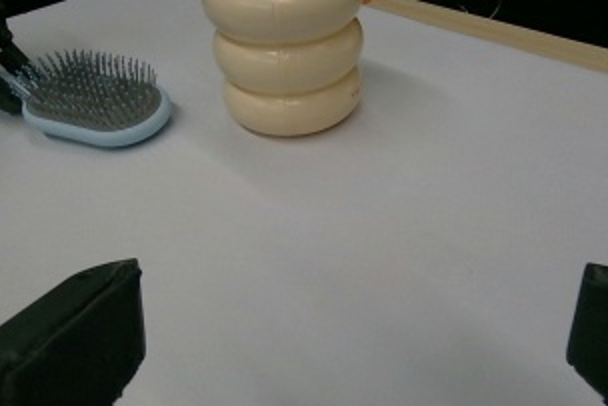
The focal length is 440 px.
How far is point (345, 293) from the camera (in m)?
0.217
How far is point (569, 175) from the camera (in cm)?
26.4
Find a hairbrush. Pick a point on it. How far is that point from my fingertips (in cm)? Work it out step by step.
Where the fingertips would meet: pixel (345, 265), depth ≈ 11.2 cm
Hairbrush: pixel (93, 95), depth ≈ 32.3 cm
Forward = object depth - fingertip depth = 32.3 - 11.2 = 21.1 cm
Right of the fingertips ≈ -17.2 cm
Down from the fingertips ≈ -11.5 cm
Total distance = √(forward² + right² + down²) = √(21.1² + (-17.2)² + (-11.5)²) = 29.6 cm
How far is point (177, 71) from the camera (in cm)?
39.5
